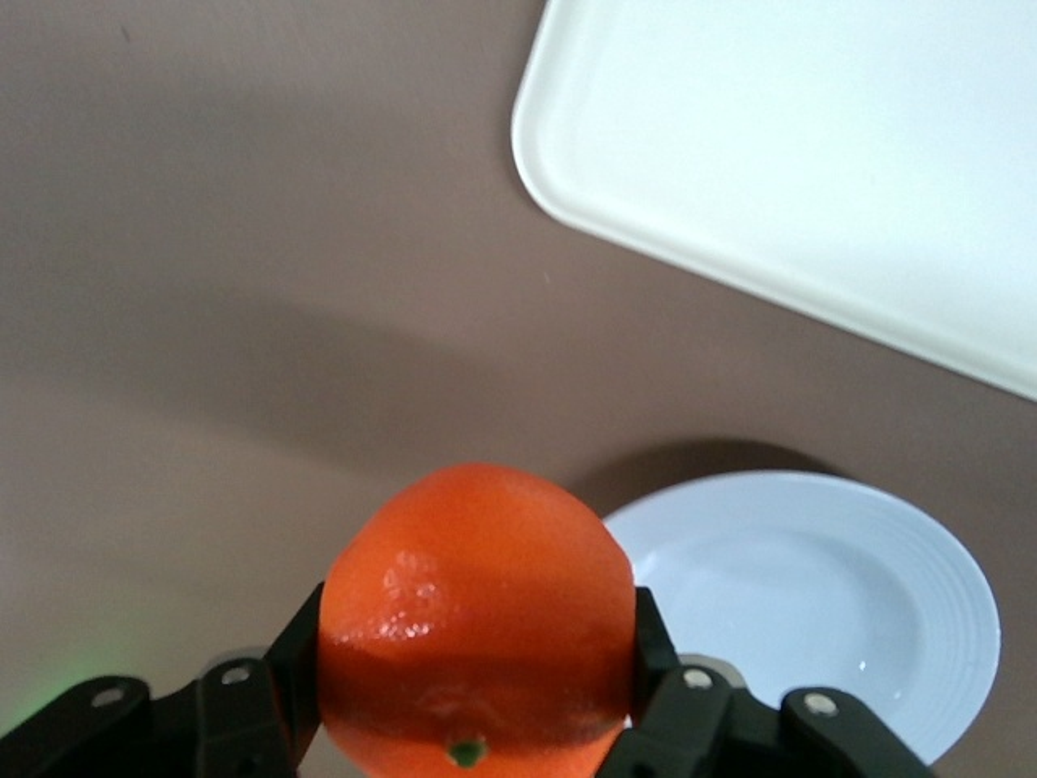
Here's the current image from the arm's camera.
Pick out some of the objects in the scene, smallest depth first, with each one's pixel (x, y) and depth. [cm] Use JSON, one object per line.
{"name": "white tray", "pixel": [869, 169], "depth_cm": 23.4}
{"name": "white plate", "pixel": [788, 579], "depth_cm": 30.2}

